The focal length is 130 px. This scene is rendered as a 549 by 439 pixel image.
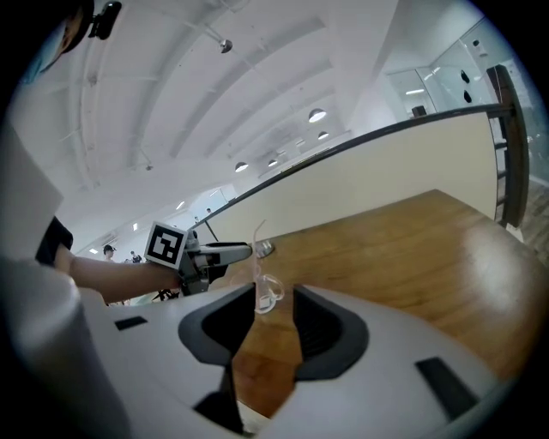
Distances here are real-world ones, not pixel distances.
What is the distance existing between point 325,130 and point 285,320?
6756 millimetres

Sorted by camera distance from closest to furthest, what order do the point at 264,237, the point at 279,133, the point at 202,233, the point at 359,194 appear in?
the point at 359,194
the point at 264,237
the point at 202,233
the point at 279,133

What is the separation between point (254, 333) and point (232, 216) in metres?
0.657

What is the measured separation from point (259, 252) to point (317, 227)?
0.926 feet

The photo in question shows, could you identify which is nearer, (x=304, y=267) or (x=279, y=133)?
(x=304, y=267)

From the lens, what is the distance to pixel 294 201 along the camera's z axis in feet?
1.923

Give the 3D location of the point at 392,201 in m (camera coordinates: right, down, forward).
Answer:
(0.465, -0.069, 0.411)

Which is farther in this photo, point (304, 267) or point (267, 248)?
point (267, 248)

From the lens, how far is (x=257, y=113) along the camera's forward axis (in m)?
3.576

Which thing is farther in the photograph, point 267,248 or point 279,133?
point 279,133

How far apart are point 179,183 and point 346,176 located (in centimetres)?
476.7

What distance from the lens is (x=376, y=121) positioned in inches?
96.30

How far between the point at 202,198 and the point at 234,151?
2487mm

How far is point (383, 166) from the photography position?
386mm

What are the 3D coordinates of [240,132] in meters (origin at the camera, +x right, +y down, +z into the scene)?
(-1.295, -3.178, 4.137)

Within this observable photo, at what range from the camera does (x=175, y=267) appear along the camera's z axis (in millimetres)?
169

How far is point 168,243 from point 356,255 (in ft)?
1.329

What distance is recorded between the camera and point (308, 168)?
50.8 centimetres

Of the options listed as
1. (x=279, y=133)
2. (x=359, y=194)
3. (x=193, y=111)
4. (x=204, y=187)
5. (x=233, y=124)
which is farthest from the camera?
(x=279, y=133)

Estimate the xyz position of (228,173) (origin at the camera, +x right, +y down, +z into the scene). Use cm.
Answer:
(-200.4, -192.6, 512.8)

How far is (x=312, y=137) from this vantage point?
206.24 inches

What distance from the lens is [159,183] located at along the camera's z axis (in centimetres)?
314.4

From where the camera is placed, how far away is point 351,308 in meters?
0.060
